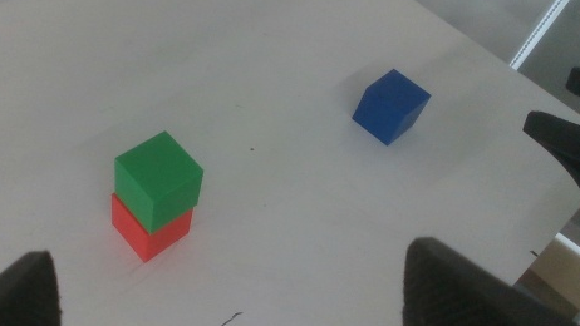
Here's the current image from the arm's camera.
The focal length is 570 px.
Which direction, left or right, must x grow across the image so that the green cube at (157, 172) gets a smaller x than the blue cube at (394, 99)?
Answer:
right
From the camera's view, which side of the green cube at (157, 172) should you push, right or left, to slide it away from the blue cube at (394, 99)?
Answer:
right
